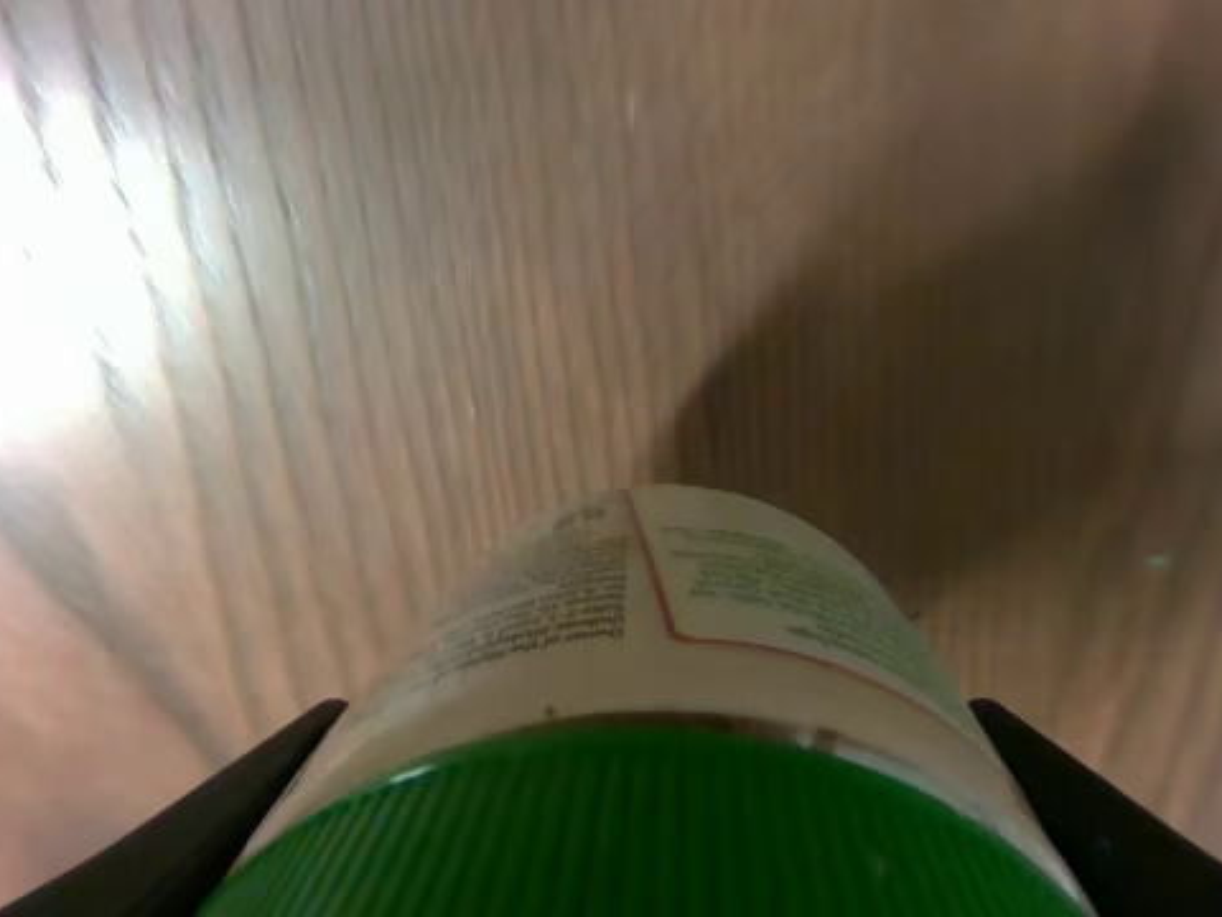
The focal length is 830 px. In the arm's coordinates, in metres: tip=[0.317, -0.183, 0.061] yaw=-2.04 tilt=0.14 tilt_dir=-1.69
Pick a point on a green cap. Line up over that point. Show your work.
Green cap: at (660, 829)
Spot straight below the gripper: (588, 488)
Error right in the picture ≈ -0.002 m
Error up in the picture ≈ 0.027 m (measured in the arm's xy plane; from this camera angle, the point appears below the landing spot)
Picture right, in the arm's axes = (cos(yaw), sin(yaw)) = (cos(-2.04), sin(-2.04)) = (-0.452, -0.892)
Picture up, in the arm's axes = (-sin(yaw), cos(yaw)) = (0.892, -0.452)
Move = error right × picture right + error up × picture up = -0.002 × (-0.452, -0.892) + 0.027 × (0.892, -0.452) = (0.025, -0.010) m
New position = tip + move = (0.317, -0.183) + (0.025, -0.010) = (0.342, -0.193) m
Distance to move = √(0.025² + (-0.010)²) = 0.027 m
Lined up already (within 0.02 m)? 0.027 ≥ 0.02, so no
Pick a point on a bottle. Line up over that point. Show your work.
Bottle: at (673, 615)
Spot straight below the gripper: (588, 488)
Error right in the picture ≈ 0.002 m
Error up in the picture ≈ 0.027 m (measured in the arm's xy plane; from this camera angle, the point appears below the landing spot)
Picture right, in the arm's axes = (cos(yaw), sin(yaw)) = (cos(-2.04), sin(-2.04)) = (-0.452, -0.892)
Picture up, in the arm's axes = (-sin(yaw), cos(yaw)) = (0.892, -0.452)
Move = error right × picture right + error up × picture up = 0.002 × (-0.452, -0.892) + 0.027 × (0.892, -0.452) = (0.023, -0.014) m
New position = tip + move = (0.317, -0.183) + (0.023, -0.014) = (0.340, -0.197) m
Distance to move = √(0.023² + (-0.014)²) = 0.027 m
Lined up already (within 0.02 m)? 0.027 ≥ 0.02, so no
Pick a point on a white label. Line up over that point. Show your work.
White label: at (759, 576)
Spot straight below the gripper: (588, 488)
Error right in the picture ≈ 0.012 m
Error up in the picture ≈ 0.024 m (measured in the arm's xy plane; from this camera angle, the point appears below the landing spot)
Picture right, in the arm's axes = (cos(yaw), sin(yaw)) = (cos(-2.04), sin(-2.04)) = (-0.452, -0.892)
Picture up, in the arm's axes = (-sin(yaw), cos(yaw)) = (0.892, -0.452)
Move = error right × picture right + error up × picture up = 0.012 × (-0.452, -0.892) + 0.024 × (0.892, -0.452) = (0.016, -0.022) m
New position = tip + move = (0.317, -0.183) + (0.016, -0.022) = (0.333, -0.205) m
Distance to move = √(0.016² + (-0.022)²) = 0.027 m
Lined up already (within 0.02 m)? 0.027 ≥ 0.02, so no
